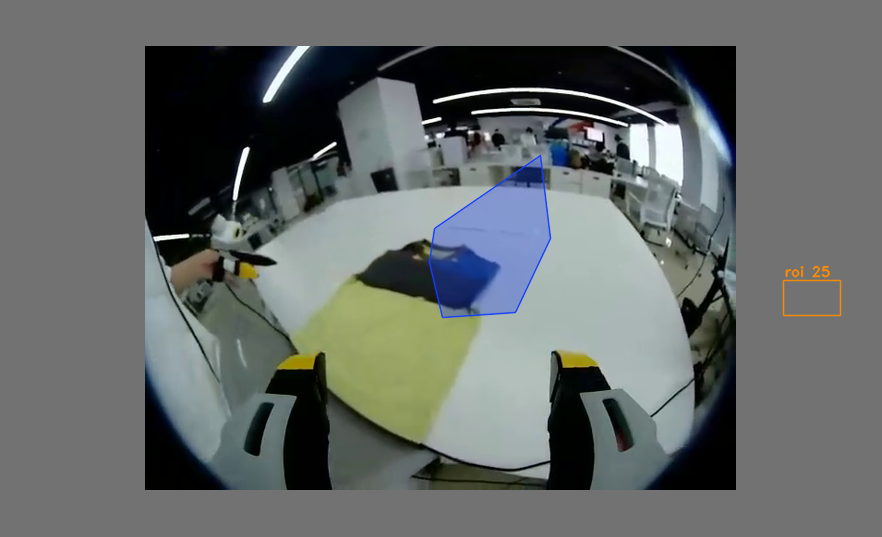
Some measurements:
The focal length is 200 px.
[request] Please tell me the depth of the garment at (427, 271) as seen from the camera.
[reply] Approximately 46.5 cm
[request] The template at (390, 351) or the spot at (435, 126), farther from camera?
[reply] The spot at (435, 126)
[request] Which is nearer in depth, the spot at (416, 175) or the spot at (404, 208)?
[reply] The spot at (404, 208)
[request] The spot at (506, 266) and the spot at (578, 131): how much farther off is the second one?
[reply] Approximately 447.3 cm
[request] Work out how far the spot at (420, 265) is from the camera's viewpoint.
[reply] Approximately 49.1 cm
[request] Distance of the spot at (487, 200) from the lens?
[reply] Approximately 87.3 cm
